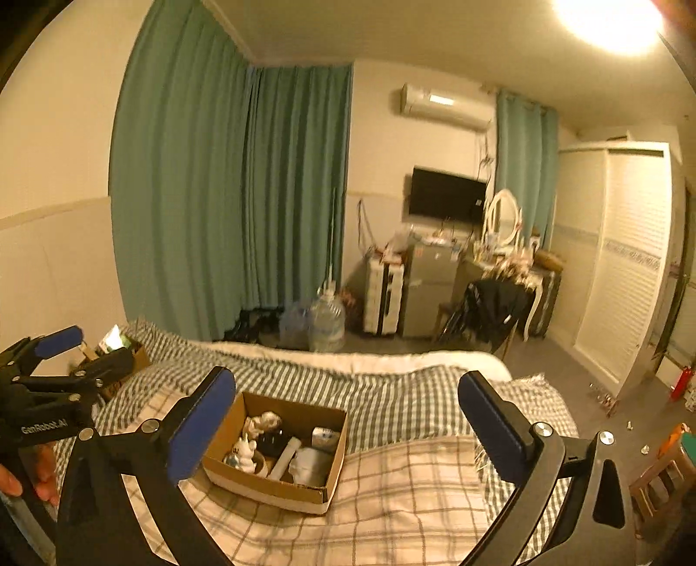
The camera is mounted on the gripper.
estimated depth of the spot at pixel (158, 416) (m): 0.40
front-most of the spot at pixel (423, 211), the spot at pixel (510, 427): spot at pixel (510, 427)
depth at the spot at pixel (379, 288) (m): 2.07
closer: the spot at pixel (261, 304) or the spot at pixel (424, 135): spot at pixel (424, 135)
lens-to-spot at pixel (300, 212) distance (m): 2.30
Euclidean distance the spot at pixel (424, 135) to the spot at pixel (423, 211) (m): 0.73
